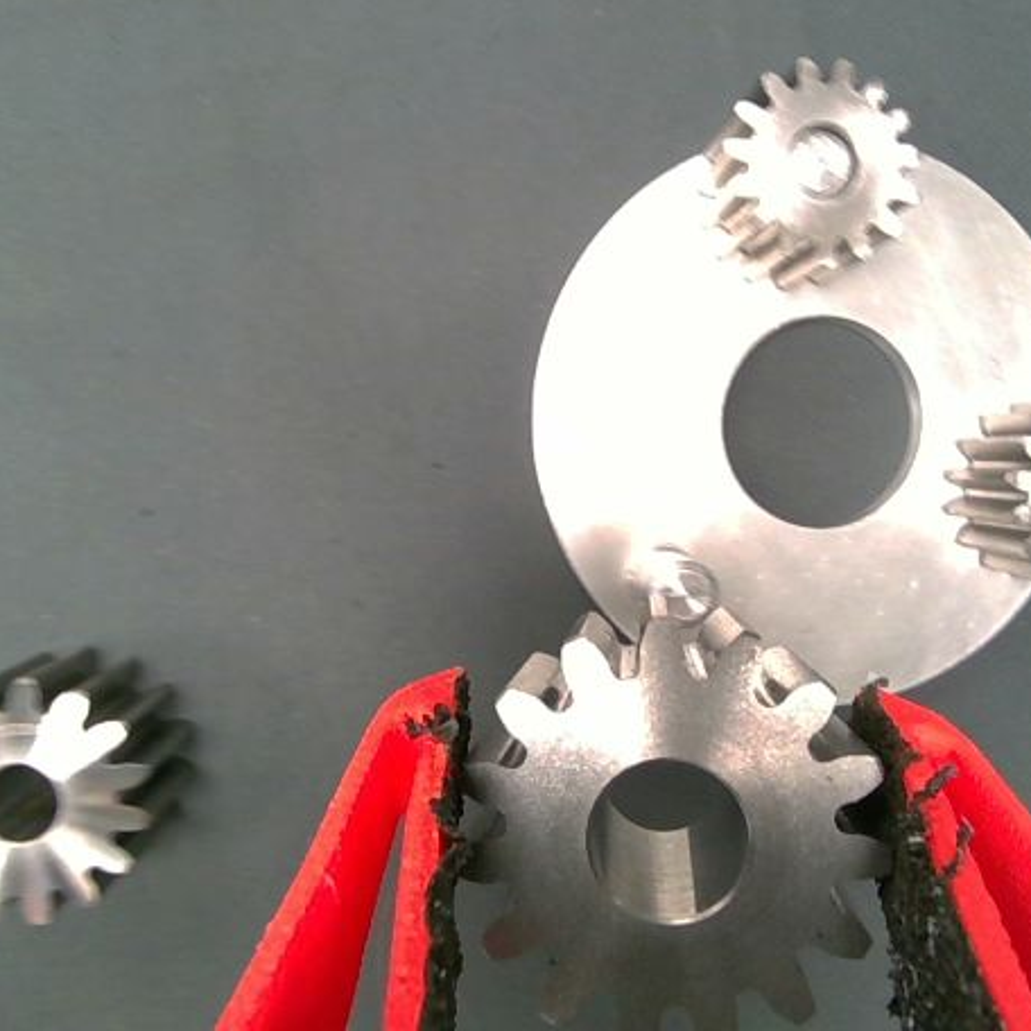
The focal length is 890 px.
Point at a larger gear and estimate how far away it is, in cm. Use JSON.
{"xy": [690, 738], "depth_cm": 8.2}
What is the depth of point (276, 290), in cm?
20.3
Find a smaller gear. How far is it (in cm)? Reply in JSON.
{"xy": [44, 769], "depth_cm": 17.5}
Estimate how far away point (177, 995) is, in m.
0.208
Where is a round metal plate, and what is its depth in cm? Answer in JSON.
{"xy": [656, 324], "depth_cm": 20.6}
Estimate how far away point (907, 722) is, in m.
0.084
